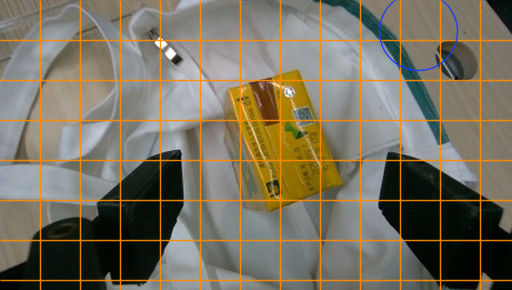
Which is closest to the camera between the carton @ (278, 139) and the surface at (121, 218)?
the surface at (121, 218)
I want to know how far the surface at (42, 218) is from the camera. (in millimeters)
206 millimeters
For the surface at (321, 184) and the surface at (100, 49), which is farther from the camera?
the surface at (100, 49)
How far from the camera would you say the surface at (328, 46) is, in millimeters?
215 millimeters
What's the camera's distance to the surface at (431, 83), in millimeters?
268 millimeters
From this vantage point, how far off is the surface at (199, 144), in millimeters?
233 millimeters
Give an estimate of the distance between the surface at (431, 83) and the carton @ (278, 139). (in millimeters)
229 millimeters
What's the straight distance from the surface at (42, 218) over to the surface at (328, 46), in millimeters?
268 millimeters
